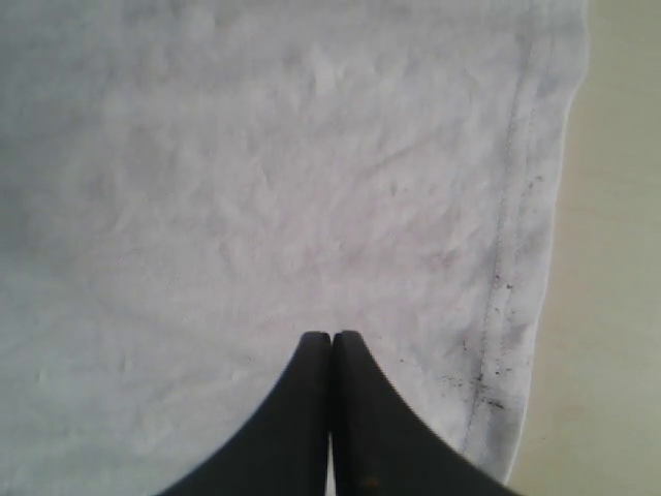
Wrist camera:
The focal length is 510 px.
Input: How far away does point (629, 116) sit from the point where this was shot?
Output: 190 millimetres.
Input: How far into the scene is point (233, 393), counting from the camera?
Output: 209 millimetres.
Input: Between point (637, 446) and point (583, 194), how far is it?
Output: 104 millimetres.
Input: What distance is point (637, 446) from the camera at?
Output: 205 millimetres.
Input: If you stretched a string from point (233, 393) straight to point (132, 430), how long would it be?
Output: 45 millimetres.
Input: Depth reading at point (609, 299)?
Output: 198 millimetres.
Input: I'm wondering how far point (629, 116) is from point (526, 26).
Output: 51 millimetres.
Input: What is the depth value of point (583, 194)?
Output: 194 millimetres.
